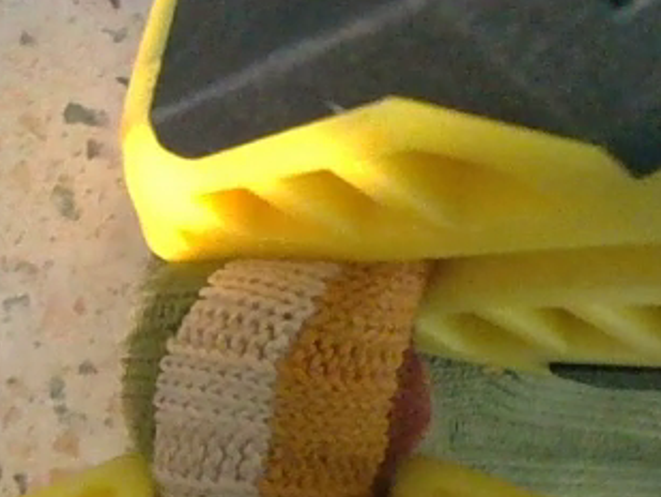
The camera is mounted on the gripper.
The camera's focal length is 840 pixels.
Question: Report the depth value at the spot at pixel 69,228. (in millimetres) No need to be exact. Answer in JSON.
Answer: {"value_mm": 103}

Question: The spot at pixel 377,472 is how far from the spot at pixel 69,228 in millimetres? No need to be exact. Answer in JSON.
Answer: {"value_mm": 48}

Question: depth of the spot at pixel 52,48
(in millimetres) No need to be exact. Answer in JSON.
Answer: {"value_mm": 102}

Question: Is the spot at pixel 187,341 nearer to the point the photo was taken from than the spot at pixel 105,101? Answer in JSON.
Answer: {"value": true}

